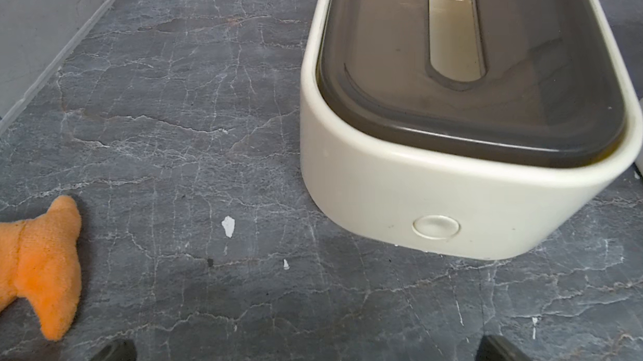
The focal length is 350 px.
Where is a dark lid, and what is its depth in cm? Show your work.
Position in the image: (508, 93)
Edge pixels: (330, 4), (603, 39)
Apparent size = √((603 - 330)² + (39 - 4)²) = 275 px
True size ≈ 10.7 cm
Depth = focal length × true size / apparent size = 350 × 10.7 / 275 = 13.6 cm
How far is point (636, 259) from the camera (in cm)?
16.1
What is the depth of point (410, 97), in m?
0.123
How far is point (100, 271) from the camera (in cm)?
15.9
